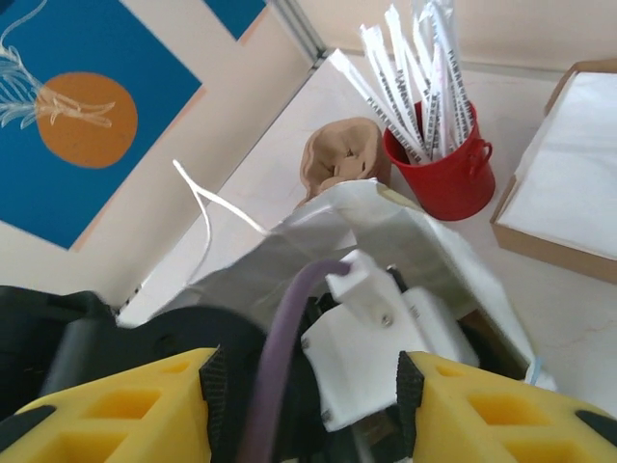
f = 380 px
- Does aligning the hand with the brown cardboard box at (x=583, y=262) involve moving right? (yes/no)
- yes
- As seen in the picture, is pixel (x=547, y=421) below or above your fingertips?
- below
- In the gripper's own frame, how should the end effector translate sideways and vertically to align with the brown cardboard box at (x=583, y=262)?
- right 9.6 in / down 4.0 in
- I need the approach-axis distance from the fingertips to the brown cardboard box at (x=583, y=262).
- about 8.6 in
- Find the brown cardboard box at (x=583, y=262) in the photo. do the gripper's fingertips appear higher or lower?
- lower
